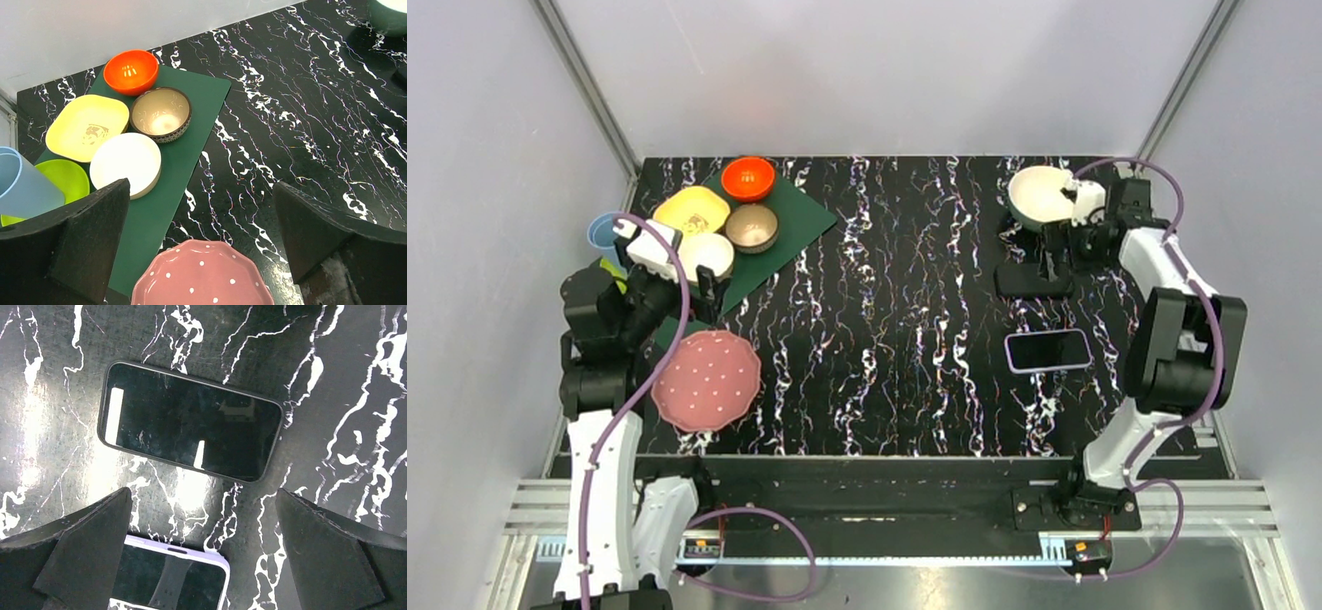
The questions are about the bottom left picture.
the spot at <179, 594>–the bare black phone at pixel <190, 429> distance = 165 millimetres
the bare black phone at pixel <190, 429> depth (from camera) = 208 millimetres
the spot at <295, 480> camera range = 219 millimetres
